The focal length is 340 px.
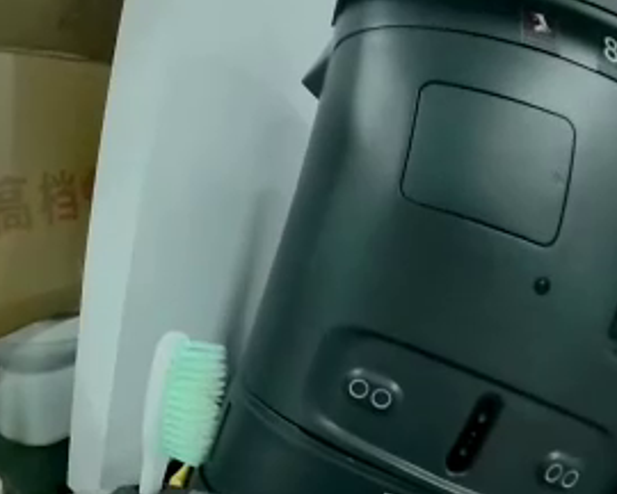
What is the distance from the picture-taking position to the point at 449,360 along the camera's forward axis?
35.2 centimetres

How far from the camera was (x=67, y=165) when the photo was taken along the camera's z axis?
48.1 cm

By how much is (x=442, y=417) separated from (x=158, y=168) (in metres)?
0.431

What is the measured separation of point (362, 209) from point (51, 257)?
0.486 m

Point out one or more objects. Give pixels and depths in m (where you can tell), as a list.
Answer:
- mint-green toothbrush (183,396)
- white pillar (222,65): 0.485 m
- dark round machine (497,250)

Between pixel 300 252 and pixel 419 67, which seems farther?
pixel 300 252

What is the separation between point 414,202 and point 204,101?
30.4 cm

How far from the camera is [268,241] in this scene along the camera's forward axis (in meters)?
0.821

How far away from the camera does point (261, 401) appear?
43.7cm

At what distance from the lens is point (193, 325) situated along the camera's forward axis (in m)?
0.592

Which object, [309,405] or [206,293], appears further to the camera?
[206,293]

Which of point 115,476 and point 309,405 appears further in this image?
point 115,476

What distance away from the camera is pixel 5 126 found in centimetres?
37.2

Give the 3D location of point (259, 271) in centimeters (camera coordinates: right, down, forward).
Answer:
(-11.2, 5.5, 81.7)

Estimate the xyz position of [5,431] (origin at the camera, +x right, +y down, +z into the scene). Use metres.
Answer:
(-0.762, 0.486, 0.575)

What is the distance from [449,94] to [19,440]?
111.2cm

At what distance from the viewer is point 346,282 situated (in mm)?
391

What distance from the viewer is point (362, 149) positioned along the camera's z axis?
394 mm
